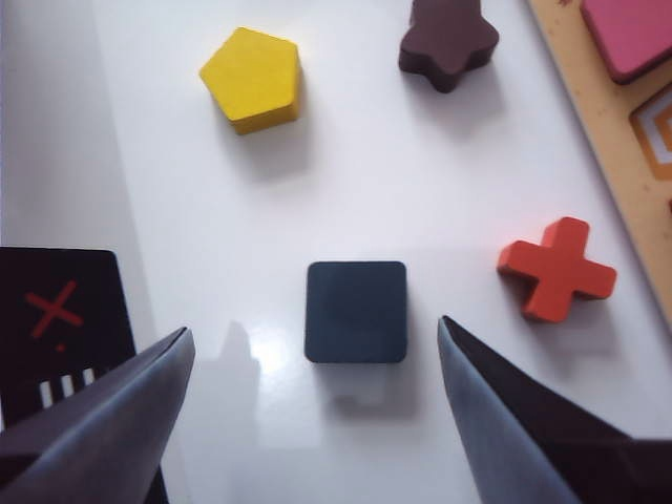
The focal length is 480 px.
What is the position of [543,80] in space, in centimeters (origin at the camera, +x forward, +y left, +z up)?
(17.6, -7.4, 6.2)

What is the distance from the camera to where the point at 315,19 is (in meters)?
0.18

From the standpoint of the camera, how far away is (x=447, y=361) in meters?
0.11

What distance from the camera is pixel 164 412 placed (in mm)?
98

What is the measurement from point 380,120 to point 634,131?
86mm

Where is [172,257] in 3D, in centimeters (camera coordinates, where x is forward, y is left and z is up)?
(17.3, 6.1, -0.3)

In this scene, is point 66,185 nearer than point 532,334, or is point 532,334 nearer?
point 532,334

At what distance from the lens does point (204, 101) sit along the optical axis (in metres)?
0.18

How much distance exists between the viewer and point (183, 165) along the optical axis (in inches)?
6.99

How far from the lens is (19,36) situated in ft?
0.79

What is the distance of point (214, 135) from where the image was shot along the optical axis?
17.9cm

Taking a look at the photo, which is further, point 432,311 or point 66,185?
point 66,185

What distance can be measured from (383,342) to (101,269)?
144 mm

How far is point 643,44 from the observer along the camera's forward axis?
15.7 centimetres

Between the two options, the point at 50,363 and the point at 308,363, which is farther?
the point at 50,363

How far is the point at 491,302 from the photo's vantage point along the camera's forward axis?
0.545ft

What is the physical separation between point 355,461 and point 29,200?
19.1cm

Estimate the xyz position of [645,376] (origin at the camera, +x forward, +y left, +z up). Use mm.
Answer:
(157, -100, -41)

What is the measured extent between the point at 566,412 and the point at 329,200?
0.12 meters

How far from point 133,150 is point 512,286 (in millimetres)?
146
